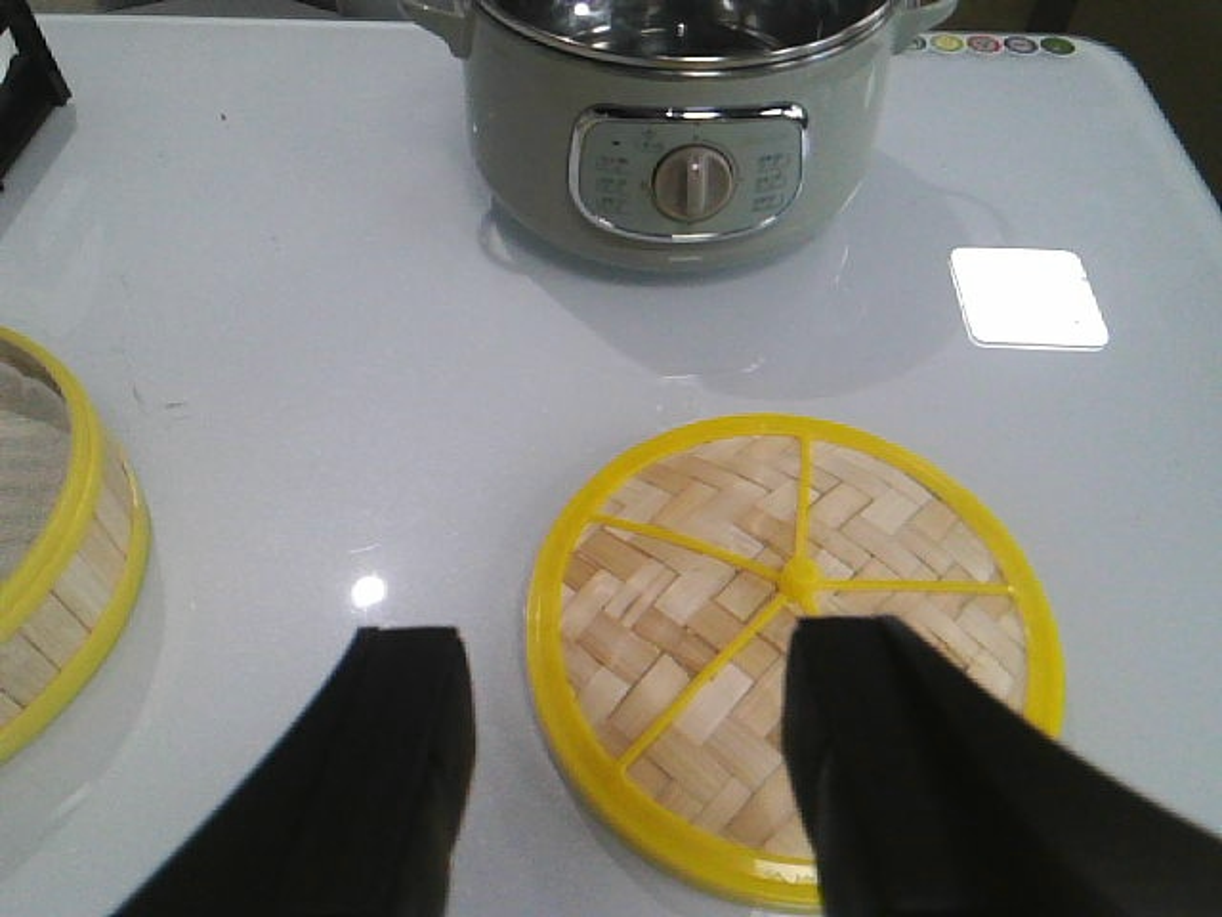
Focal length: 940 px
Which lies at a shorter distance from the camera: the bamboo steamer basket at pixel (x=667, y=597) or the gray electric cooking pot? The bamboo steamer basket.
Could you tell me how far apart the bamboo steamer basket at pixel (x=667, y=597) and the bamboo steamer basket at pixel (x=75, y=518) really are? Roughly 9.3 inches.
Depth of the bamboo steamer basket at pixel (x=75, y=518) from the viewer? Roughly 14.7 inches.
